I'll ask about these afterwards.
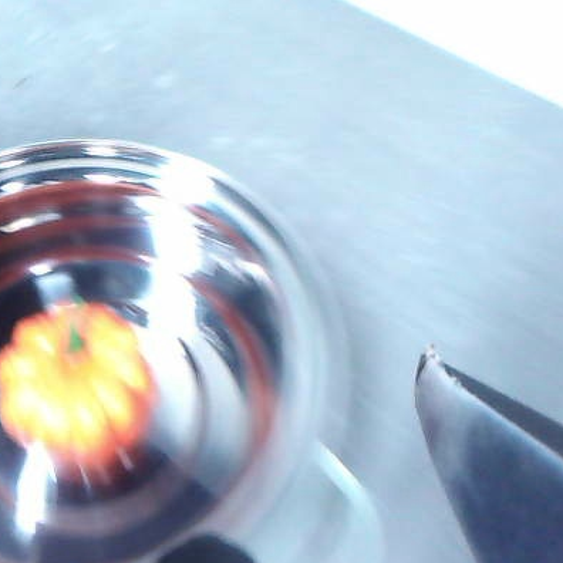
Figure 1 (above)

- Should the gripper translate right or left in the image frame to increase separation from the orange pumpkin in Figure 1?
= right
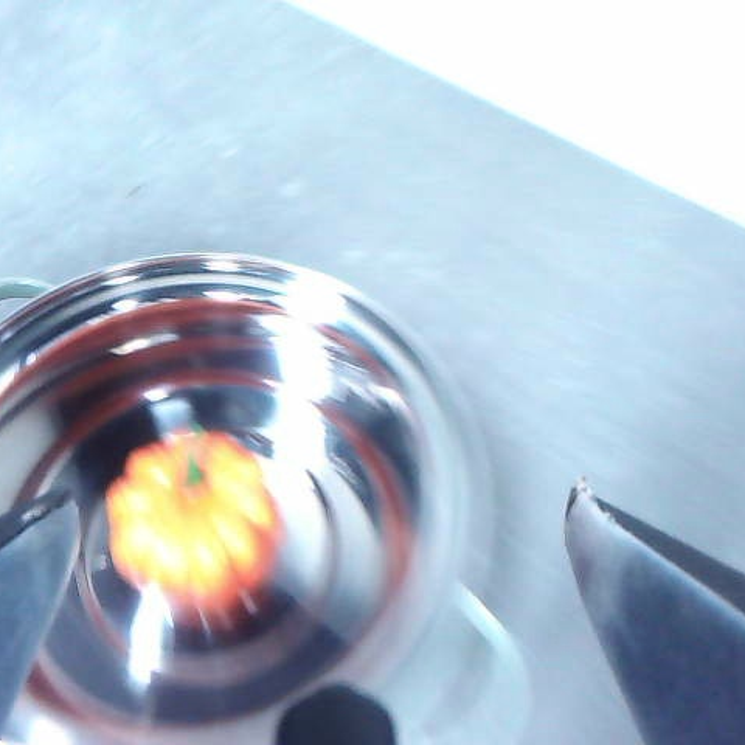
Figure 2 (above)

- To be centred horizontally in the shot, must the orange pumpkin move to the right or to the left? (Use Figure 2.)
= right
